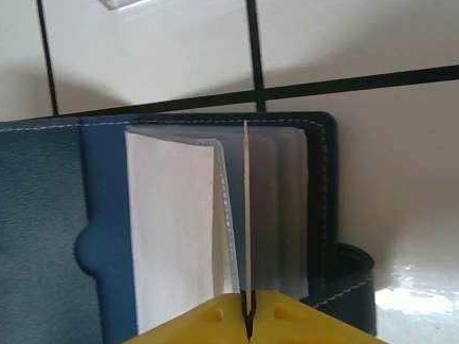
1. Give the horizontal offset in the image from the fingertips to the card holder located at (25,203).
3.3 inches left
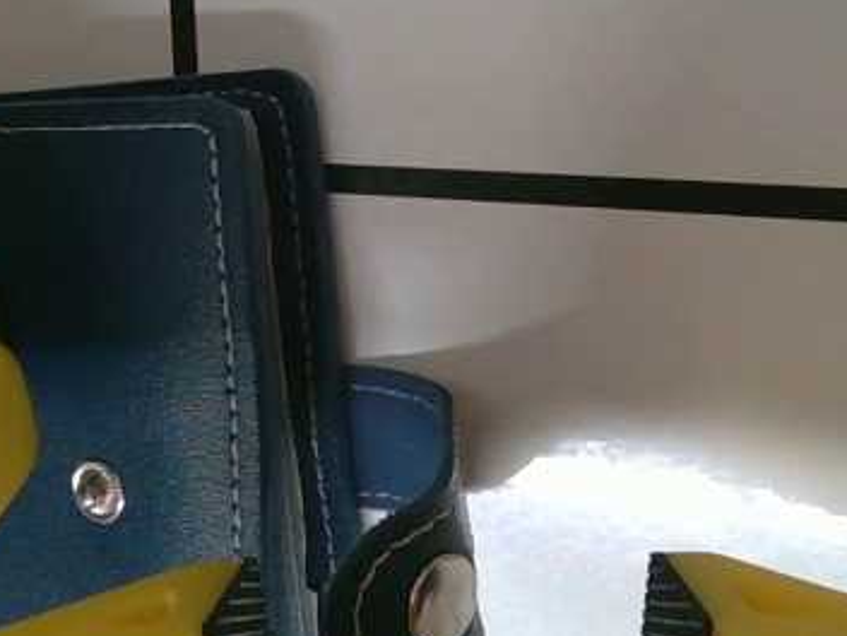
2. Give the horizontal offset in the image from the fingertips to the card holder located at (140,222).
1.5 inches left
